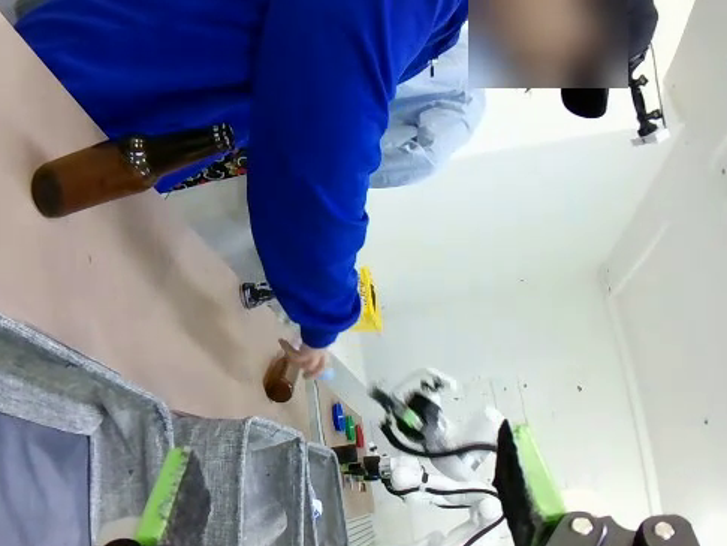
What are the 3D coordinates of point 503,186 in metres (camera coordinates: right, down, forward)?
(0.705, -0.439, 2.648)

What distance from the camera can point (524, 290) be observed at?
3.90 metres

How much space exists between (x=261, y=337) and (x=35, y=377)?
0.68 metres

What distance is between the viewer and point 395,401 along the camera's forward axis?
1.10 meters

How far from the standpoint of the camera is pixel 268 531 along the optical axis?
71.0 centimetres

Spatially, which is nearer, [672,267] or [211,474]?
[211,474]

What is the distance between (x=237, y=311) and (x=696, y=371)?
103.55 inches

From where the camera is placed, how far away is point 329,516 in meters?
1.04

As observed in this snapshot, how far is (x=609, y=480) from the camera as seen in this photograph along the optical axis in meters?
3.30

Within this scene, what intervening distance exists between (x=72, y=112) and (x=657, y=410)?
11.700ft

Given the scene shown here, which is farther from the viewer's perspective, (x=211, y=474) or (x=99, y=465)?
(x=211, y=474)

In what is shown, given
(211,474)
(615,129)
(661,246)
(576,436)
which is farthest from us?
(576,436)

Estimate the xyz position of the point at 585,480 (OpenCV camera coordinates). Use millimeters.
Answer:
(1558, 1407, 3344)

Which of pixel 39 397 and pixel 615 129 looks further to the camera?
pixel 615 129

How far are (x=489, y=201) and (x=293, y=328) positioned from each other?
69.81 inches

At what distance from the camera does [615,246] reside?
3.32 meters

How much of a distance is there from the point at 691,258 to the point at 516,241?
1.10 meters

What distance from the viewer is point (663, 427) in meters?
3.01

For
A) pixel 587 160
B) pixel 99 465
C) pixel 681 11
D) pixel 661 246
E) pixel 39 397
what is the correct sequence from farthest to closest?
pixel 661 246, pixel 587 160, pixel 681 11, pixel 99 465, pixel 39 397

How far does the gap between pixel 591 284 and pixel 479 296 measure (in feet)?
2.80

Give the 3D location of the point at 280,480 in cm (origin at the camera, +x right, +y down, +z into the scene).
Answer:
(-12.2, 31.1, 76.5)

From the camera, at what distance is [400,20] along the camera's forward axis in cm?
54.0

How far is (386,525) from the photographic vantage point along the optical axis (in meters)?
3.40
